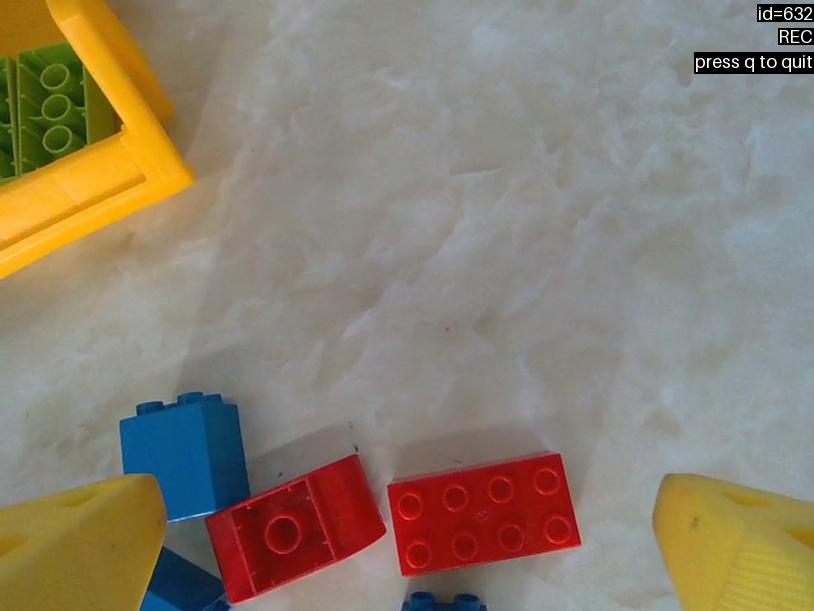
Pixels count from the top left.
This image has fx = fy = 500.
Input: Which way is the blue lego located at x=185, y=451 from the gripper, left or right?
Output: Left.
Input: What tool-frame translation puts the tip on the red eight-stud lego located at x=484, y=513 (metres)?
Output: 0.026 m right, then 0.066 m down, then 0.057 m forward.
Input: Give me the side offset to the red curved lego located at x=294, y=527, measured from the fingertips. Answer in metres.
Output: 0.041 m left.
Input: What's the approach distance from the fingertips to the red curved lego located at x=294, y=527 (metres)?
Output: About 0.059 m.
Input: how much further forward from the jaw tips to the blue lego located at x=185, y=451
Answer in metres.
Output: About 0.068 m.
